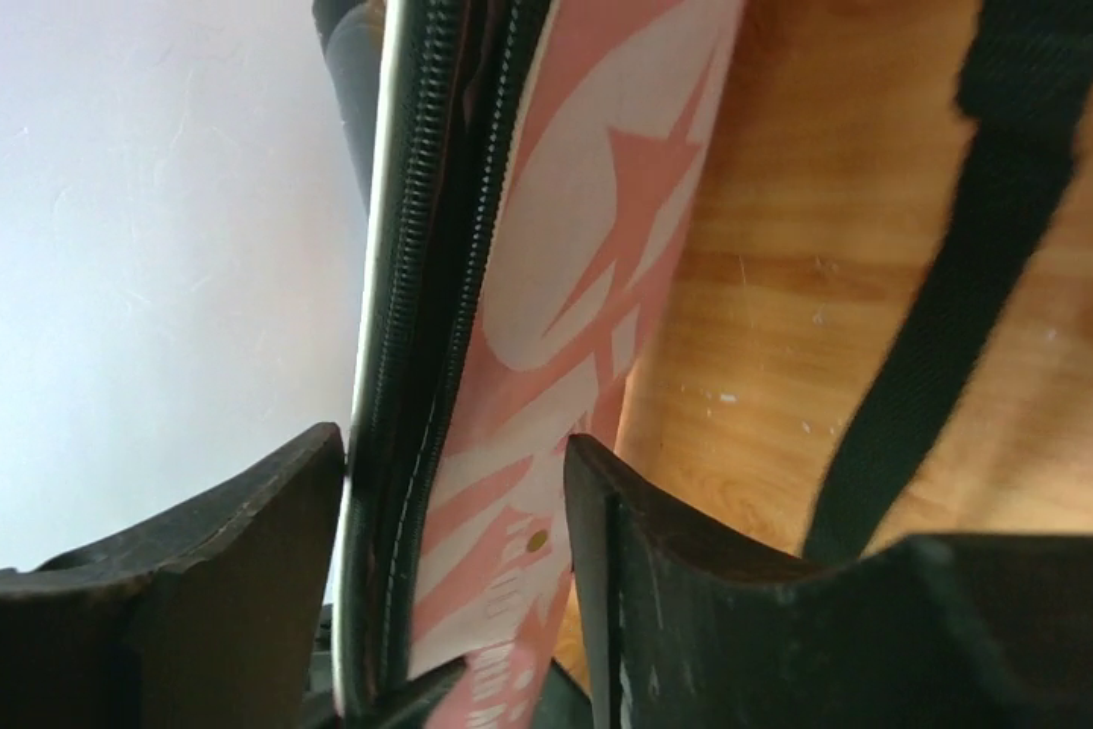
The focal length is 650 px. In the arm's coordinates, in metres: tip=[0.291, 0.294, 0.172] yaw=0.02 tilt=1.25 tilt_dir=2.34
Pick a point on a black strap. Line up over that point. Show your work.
Black strap: at (1040, 46)
Spot straight below the gripper: (451, 439)
Offset right in the picture ≈ 0.041 m
Offset up in the picture ≈ 0.094 m
Picture right, in the arm's axes = (cos(yaw), sin(yaw)) = (cos(0.02), sin(0.02)) = (1.000, 0.020)
Picture up, in the arm's axes = (-sin(yaw), cos(yaw)) = (-0.020, 1.000)
Move = offset right × picture right + offset up × picture up = 0.041 × (1.000, 0.020) + 0.094 × (-0.020, 1.000) = (0.039, 0.095) m
Target = tip + move = (0.291, 0.294) + (0.039, 0.095) = (0.330, 0.389) m
Distance to move = √(0.039² + 0.095²) = 0.103 m
Lined up before moving (within 0.02 m)? 0.103 ≥ 0.02, so no
